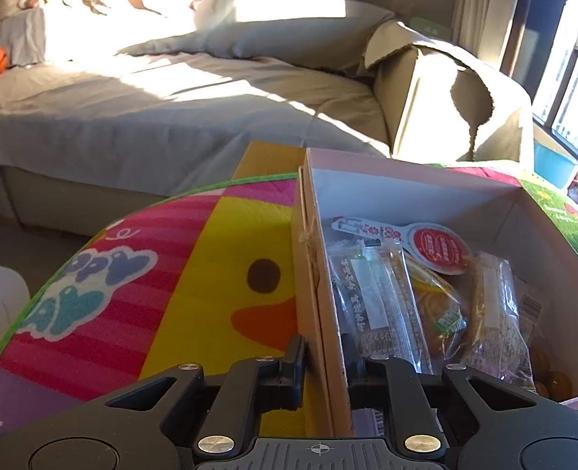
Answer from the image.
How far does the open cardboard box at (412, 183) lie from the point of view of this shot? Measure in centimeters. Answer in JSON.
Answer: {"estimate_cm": 25.5}
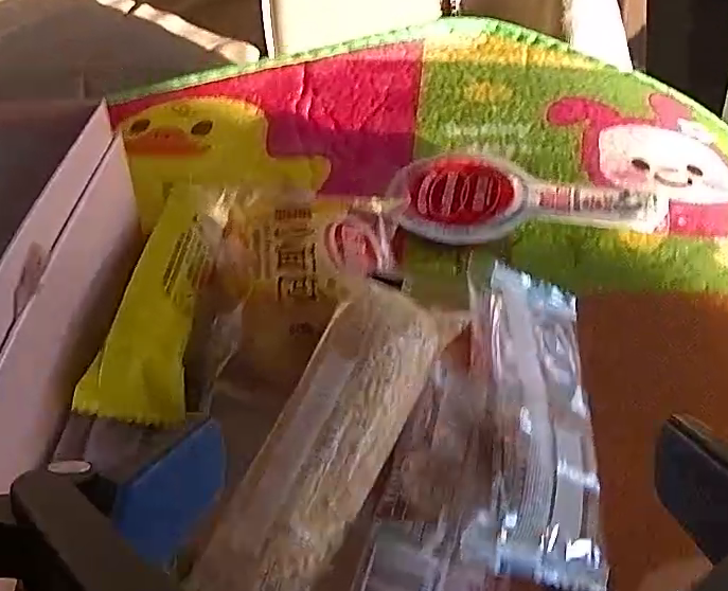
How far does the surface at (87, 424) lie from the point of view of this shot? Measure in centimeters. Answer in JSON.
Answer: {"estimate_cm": 23.7}
